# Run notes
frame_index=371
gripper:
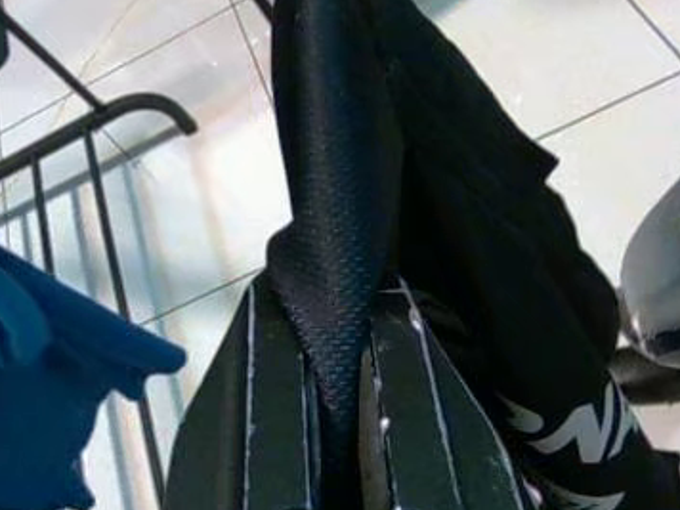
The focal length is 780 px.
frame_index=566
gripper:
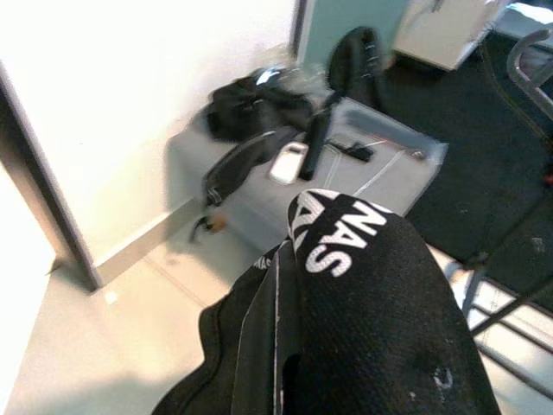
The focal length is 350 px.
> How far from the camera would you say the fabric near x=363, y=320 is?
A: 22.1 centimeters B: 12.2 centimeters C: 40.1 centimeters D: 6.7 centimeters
D
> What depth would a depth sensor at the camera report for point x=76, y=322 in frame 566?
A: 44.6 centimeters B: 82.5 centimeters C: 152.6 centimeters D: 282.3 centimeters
B
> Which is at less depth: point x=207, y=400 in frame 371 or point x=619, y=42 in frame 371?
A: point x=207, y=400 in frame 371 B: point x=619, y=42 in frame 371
A
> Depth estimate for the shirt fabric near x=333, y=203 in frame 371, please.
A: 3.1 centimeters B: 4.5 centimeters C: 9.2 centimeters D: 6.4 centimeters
C
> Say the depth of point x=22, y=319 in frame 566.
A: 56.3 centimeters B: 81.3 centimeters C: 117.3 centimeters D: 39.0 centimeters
B
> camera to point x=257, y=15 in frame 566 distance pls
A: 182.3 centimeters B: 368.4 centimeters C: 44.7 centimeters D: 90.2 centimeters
D
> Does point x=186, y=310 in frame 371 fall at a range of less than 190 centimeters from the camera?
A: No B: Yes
B
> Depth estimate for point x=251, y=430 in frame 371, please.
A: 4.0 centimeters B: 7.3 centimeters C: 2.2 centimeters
B
